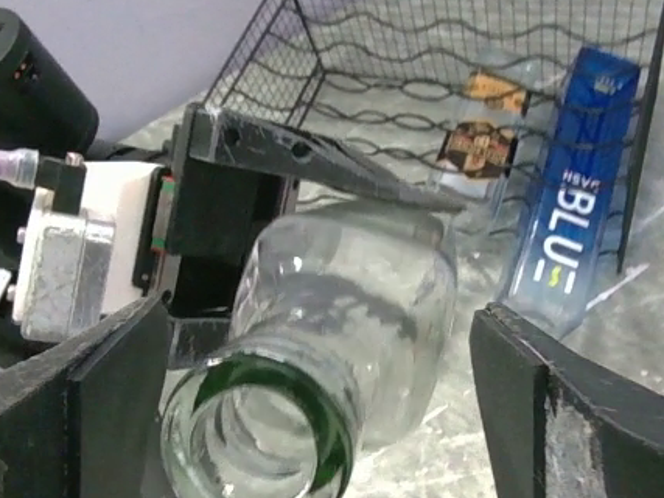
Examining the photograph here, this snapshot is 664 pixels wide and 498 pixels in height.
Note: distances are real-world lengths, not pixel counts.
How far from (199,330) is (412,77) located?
0.566m

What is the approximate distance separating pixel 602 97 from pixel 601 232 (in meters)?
0.138

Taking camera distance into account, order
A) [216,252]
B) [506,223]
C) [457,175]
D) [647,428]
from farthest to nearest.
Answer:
[506,223]
[457,175]
[216,252]
[647,428]

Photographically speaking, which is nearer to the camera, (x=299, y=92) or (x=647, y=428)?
(x=647, y=428)

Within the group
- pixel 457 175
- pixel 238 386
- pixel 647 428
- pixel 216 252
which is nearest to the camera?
pixel 647 428

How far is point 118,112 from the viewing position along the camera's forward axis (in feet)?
2.741

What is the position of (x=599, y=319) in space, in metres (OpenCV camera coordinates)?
(0.226, 0.059, 0.565)

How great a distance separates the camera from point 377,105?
75.6 cm

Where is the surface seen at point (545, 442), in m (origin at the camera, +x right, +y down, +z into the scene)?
(0.029, 0.027, 0.093)

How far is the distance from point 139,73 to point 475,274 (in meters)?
0.476

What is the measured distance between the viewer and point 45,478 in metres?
0.091

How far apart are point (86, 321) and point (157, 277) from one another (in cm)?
4.0

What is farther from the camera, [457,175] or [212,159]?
[457,175]

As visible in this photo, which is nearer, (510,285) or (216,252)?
(216,252)

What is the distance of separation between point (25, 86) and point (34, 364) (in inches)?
8.00

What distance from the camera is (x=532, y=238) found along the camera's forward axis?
1.729 feet

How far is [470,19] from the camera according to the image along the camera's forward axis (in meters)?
0.792

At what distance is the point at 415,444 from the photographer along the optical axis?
55.1 centimetres

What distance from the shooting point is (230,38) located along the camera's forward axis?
845 millimetres

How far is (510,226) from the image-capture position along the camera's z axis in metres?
0.628

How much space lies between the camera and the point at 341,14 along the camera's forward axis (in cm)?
85.8

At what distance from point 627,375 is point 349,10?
1.842ft

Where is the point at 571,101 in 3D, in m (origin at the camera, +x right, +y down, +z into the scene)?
(0.213, -0.131, 0.592)
